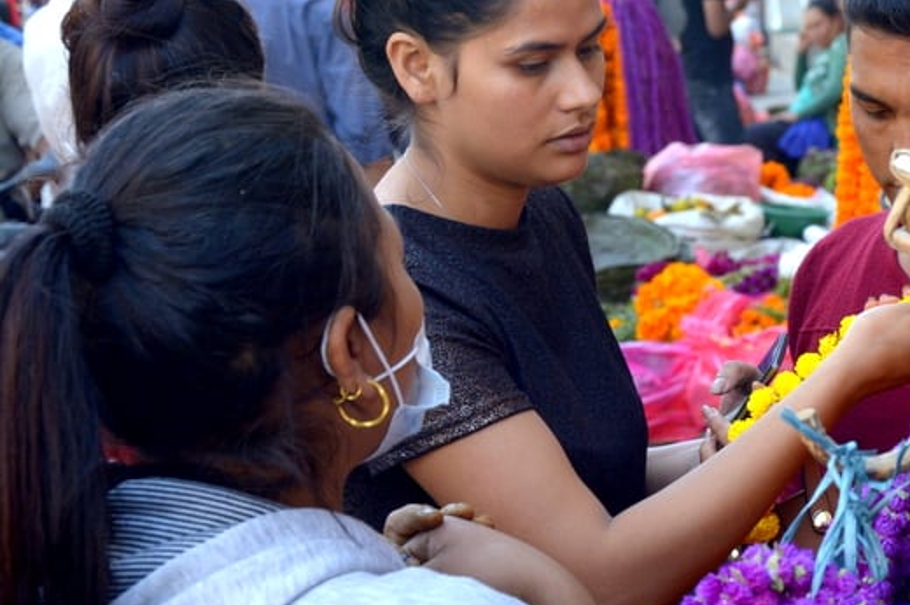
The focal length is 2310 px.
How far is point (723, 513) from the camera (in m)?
2.12
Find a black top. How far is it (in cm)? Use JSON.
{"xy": [515, 350], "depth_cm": 223.4}
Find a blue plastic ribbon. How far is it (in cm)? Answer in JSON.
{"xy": [847, 511], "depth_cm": 181.1}
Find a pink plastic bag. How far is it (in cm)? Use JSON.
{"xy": [692, 366], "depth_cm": 397.0}
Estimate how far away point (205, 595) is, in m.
1.75
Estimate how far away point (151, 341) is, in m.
1.79
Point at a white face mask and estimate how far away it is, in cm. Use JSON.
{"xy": [422, 387], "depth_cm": 201.0}
